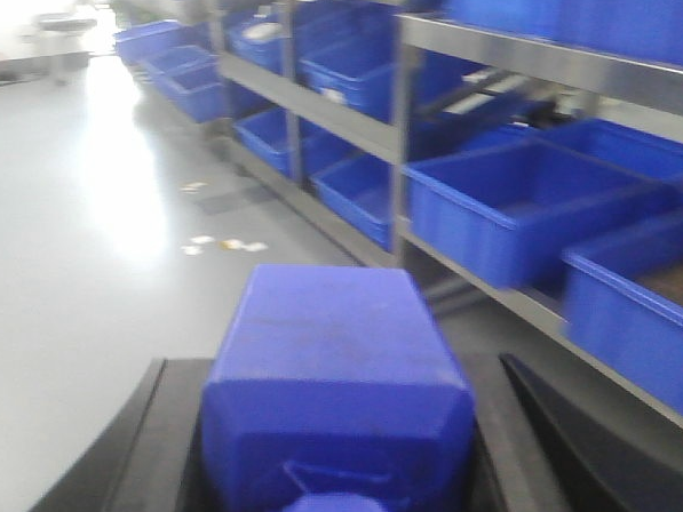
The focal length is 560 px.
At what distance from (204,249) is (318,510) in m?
2.056

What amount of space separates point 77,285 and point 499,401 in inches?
79.53

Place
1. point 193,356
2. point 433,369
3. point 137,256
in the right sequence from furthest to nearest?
1. point 137,256
2. point 193,356
3. point 433,369

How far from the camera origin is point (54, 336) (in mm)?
1671

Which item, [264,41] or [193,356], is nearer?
[193,356]

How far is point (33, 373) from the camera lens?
1.542m

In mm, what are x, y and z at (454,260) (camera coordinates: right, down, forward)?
(258, 9, 1296)

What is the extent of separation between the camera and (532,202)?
1.604 m

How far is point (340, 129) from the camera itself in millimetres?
1717

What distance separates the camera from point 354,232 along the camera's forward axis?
6.028 ft

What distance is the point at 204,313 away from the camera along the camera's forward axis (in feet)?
5.734

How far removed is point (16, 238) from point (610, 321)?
2085mm

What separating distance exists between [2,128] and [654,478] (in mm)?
3836

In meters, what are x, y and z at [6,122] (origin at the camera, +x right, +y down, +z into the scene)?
(-1.988, -0.793, 3.334)

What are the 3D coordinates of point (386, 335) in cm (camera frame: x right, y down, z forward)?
(0.8, 1.4, 10.2)

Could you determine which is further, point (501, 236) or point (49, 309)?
point (49, 309)

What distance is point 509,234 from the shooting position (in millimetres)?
1129

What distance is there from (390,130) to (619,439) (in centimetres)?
146.8

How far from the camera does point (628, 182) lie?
1.371 meters

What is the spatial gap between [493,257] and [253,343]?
3.709ft

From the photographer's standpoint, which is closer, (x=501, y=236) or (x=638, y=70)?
(x=638, y=70)

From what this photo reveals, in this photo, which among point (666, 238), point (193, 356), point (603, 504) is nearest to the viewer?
point (603, 504)

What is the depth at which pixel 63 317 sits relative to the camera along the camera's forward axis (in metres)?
1.750
